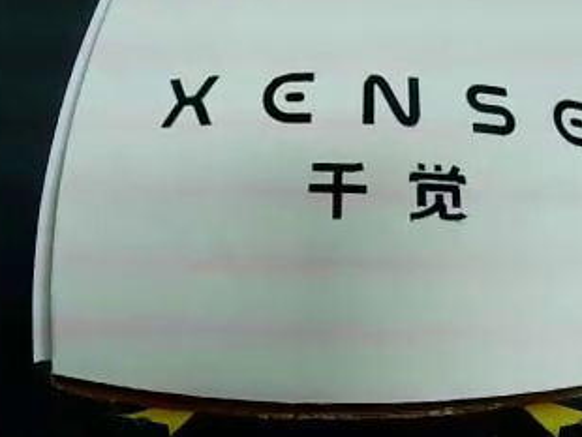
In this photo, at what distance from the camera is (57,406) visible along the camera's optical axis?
0.131 metres

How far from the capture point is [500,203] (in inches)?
3.04

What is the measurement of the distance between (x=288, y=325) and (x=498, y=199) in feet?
0.171

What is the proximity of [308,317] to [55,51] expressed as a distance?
186mm

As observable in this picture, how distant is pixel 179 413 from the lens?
0.084 meters

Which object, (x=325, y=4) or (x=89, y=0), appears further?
(x=89, y=0)

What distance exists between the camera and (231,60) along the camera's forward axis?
3.53 inches

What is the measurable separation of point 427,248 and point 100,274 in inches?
2.85

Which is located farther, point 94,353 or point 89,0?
point 89,0

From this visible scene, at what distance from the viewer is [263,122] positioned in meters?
0.086

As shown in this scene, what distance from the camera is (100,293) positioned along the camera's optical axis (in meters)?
0.083

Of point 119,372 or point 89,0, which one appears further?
point 89,0

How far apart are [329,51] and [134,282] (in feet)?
0.224

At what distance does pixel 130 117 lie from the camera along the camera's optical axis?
90 mm

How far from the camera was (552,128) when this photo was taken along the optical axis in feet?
0.260

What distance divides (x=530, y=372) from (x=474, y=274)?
2.6 centimetres

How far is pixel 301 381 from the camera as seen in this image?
0.246 feet

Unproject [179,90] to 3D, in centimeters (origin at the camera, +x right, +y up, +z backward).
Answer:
(-2.8, 3.1, -9.0)

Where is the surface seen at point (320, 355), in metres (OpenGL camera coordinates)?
(0.005, -0.027, -0.075)

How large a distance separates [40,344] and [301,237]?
7.2 cm

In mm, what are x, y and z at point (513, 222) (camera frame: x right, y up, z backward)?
(48, 0, -76)
